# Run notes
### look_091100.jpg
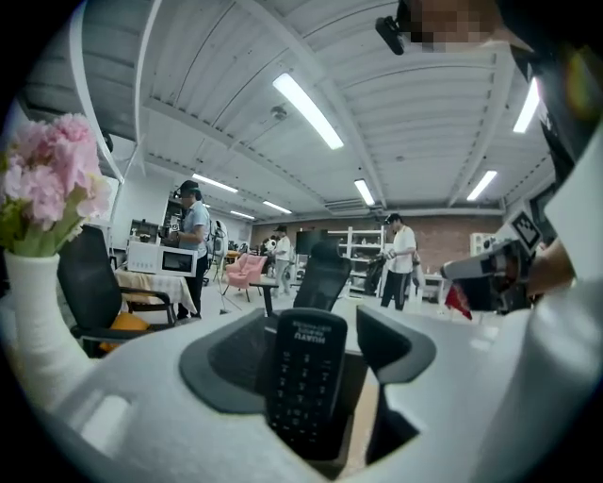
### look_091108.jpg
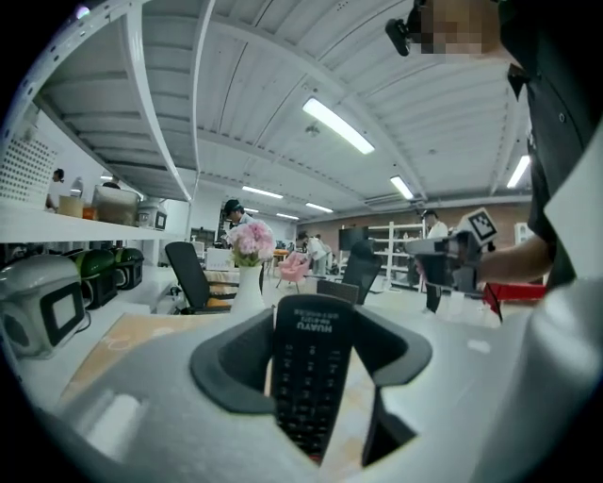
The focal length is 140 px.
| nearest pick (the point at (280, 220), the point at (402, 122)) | The point at (402, 122) |
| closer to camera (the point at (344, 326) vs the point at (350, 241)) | The point at (344, 326) |
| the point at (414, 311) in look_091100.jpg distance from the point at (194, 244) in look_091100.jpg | 13.0ft |
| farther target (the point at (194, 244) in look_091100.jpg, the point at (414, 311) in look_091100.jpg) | The point at (414, 311) in look_091100.jpg |
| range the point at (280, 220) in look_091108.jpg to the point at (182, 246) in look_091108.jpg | 16.3ft |
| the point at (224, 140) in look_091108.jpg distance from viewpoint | 6.8ft |
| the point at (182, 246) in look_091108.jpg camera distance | 2.4ft |
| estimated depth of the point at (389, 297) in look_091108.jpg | 9.6ft |
